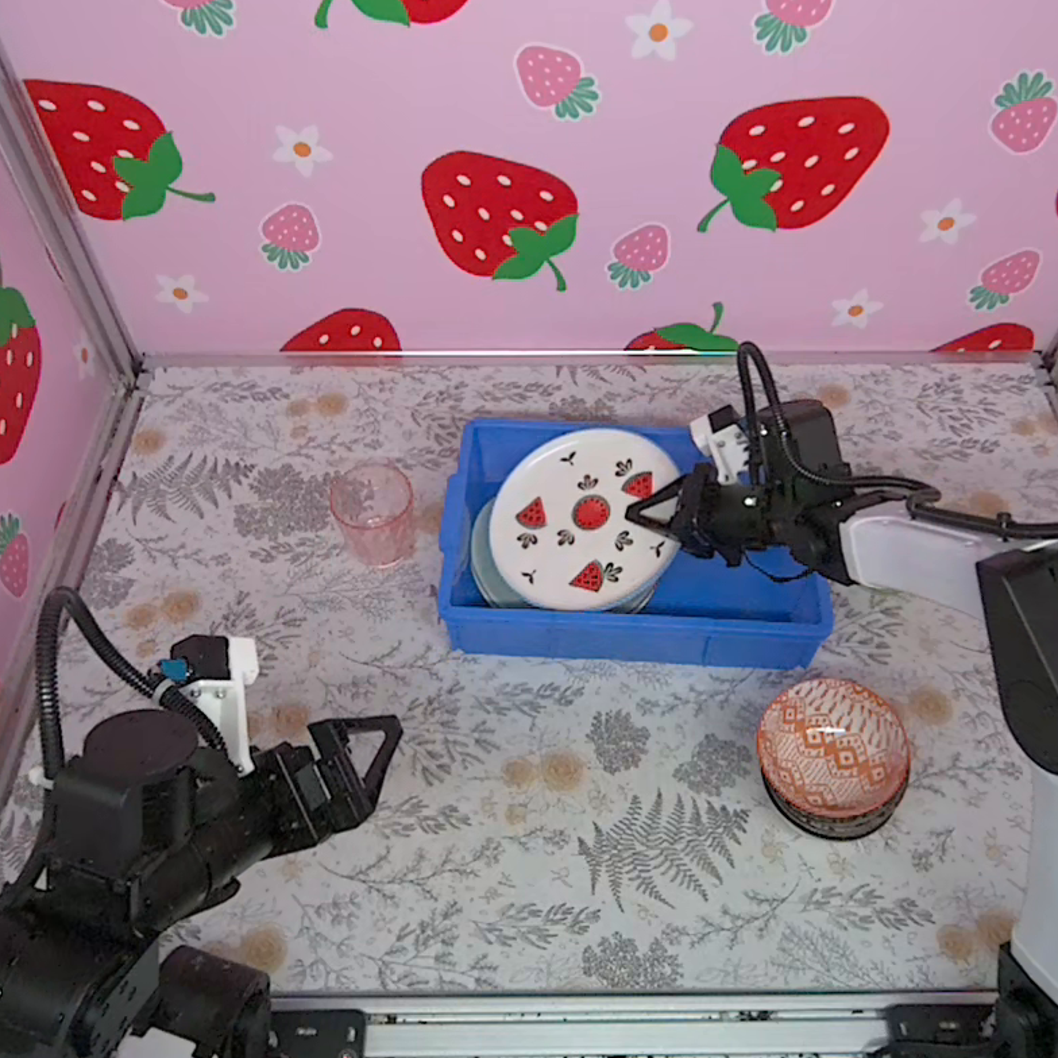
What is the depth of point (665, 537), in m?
0.940
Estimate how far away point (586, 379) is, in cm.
123.1
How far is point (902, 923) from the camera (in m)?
0.823
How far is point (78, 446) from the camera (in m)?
1.200
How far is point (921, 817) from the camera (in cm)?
88.4
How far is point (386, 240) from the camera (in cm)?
114.8
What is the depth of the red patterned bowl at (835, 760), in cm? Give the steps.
Endpoints: (835, 679), (835, 840)
True size: about 12.8 cm
Size in the image = 840 - 679 = 161 px
Focal length: about 980 px
Distance from the camera = focal length * true size / size in the image = 980 * 12.8 / 161 = 77.9 cm
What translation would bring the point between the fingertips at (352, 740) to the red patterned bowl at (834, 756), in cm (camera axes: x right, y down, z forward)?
38.4, 5.2, 13.0
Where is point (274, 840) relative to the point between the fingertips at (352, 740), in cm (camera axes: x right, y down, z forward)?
-2.9, 3.3, -10.0
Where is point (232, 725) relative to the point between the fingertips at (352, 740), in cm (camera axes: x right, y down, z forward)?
-5.9, -3.4, -8.5
